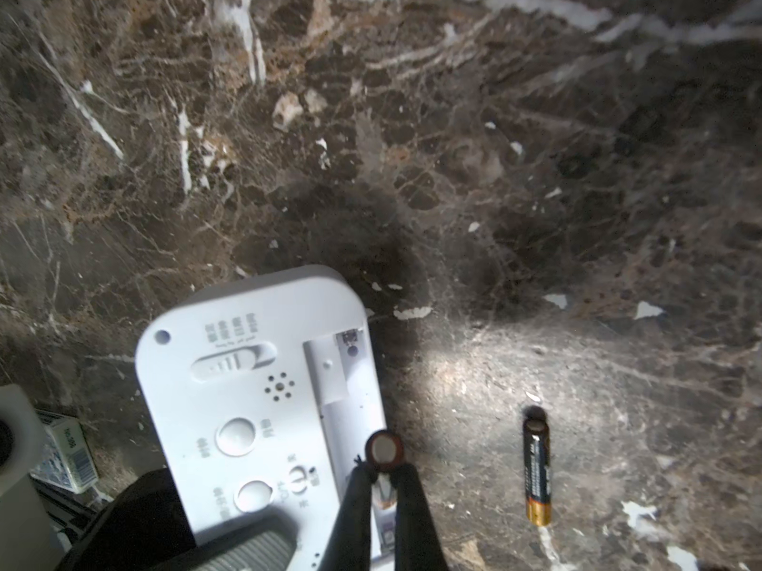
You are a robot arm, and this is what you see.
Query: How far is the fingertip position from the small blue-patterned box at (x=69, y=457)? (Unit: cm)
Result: Roughly 37 centimetres
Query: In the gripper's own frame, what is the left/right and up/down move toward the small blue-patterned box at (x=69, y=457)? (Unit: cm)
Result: 29 centimetres left, 17 centimetres down
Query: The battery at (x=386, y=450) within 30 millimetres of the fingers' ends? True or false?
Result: True
